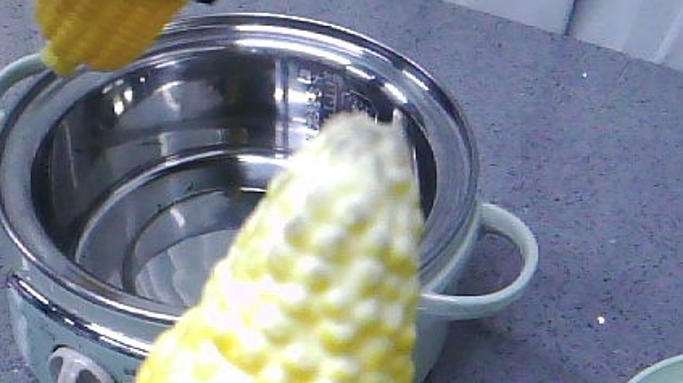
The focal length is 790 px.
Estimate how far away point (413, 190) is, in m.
0.097
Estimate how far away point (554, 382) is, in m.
0.467
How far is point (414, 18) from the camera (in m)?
0.730
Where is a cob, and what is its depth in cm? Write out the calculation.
Location: (99, 24)
Edges: (39, 26), (163, 26)
Apparent span = 163 − 39 = 124 px
Actual span ≈ 4.8 cm
Depth = focal length × actual span / apparent span = 790 × 4.8 / 124 = 30.6 cm
